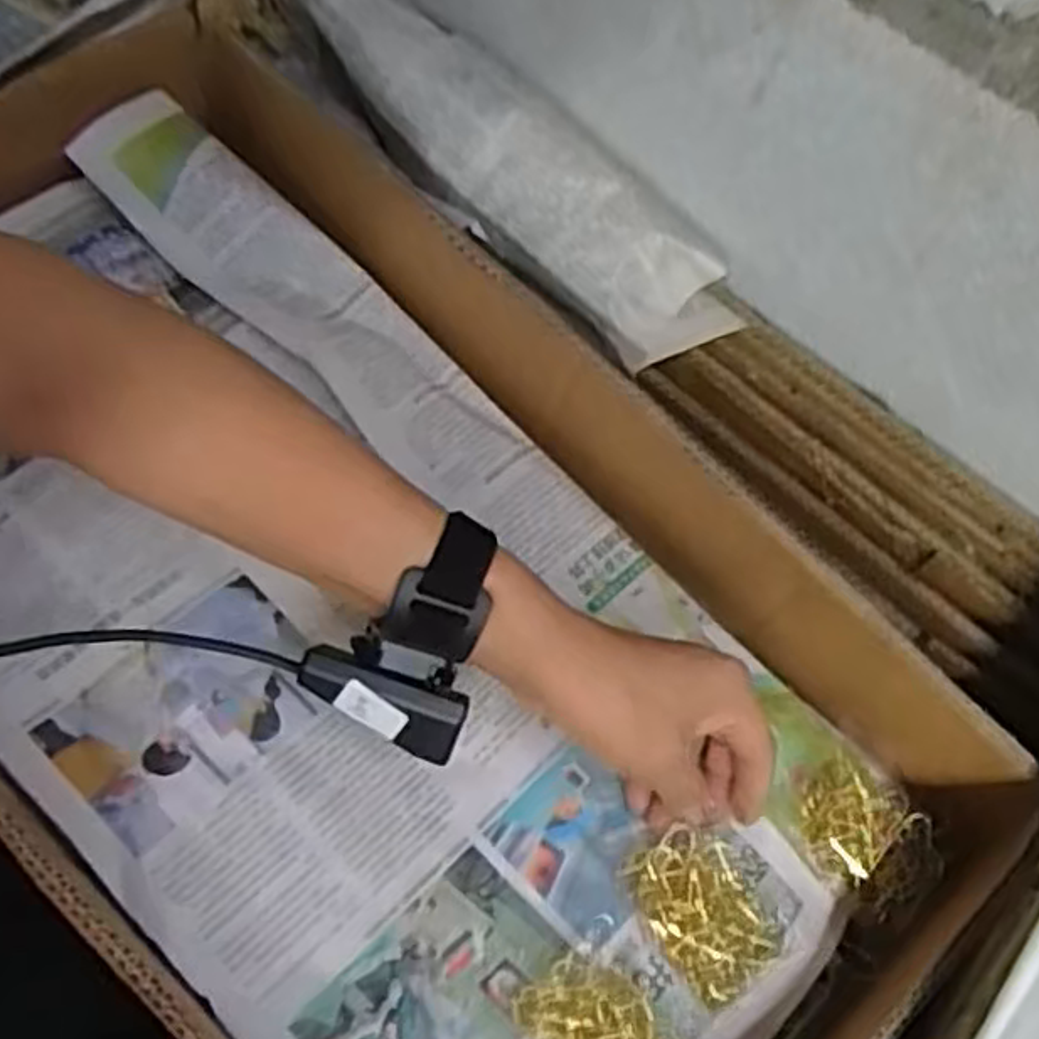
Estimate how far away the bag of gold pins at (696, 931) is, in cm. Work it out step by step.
Endpoints: (648, 841), (741, 996)
Real size ≈ 7.8 cm
Size in the image = √((741 − 648)² + (996 − 841)²) = 181 px
Focal length ≈ 1060 px
Depth = focal length × real size ÷ size in the image = 1060 × 7.8 ÷ 181 = 45.7 cm
